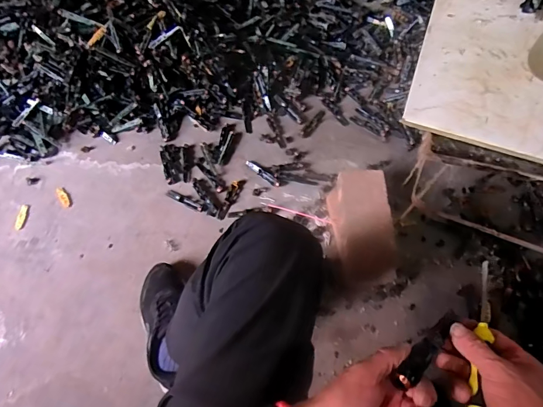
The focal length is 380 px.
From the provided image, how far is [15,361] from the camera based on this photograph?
0.731 meters

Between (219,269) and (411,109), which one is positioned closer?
(219,269)

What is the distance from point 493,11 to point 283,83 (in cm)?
52.7

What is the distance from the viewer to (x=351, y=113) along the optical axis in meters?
0.979

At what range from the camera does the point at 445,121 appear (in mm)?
450

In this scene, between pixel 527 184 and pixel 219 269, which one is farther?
pixel 527 184

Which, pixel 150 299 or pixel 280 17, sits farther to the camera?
pixel 280 17

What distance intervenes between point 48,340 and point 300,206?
0.586m

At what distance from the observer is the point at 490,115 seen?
1.522 feet

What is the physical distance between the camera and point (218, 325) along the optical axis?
0.375 metres

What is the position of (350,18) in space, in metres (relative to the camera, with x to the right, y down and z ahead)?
(0.224, -0.522, 1.073)

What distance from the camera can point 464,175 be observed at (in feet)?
2.960

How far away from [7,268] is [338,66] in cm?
91.6

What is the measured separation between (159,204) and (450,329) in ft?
2.202

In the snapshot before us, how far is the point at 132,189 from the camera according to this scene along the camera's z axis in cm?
88.7

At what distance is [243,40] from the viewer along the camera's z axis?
0.981 metres

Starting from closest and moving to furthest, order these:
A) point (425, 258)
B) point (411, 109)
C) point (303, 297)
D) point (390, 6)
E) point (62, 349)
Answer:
1. point (303, 297)
2. point (411, 109)
3. point (62, 349)
4. point (425, 258)
5. point (390, 6)

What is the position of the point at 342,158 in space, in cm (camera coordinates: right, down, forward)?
(17.5, -11.0, 93.6)

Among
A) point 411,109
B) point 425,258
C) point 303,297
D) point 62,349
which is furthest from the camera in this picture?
point 425,258

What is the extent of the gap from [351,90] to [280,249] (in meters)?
0.719

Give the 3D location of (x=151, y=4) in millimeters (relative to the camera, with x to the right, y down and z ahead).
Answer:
(-277, -459, 879)

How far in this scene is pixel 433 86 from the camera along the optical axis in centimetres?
48.2

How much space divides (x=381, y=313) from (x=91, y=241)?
0.640m
